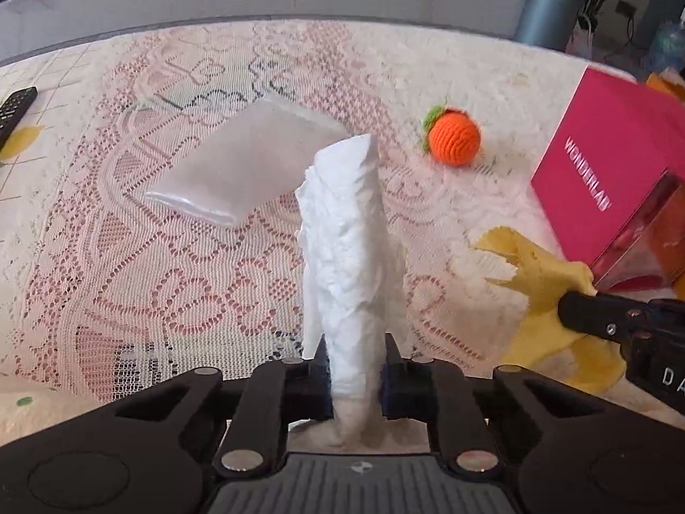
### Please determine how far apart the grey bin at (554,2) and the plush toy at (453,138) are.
The straight-line distance between the grey bin at (554,2) and the plush toy at (453,138) is 156.0 centimeters.

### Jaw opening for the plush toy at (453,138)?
The plush toy at (453,138) is roughly 4.6 centimeters across.

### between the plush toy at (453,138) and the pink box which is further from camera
Comparing how far the plush toy at (453,138) and the pink box are from the camera, the farther is the plush toy.

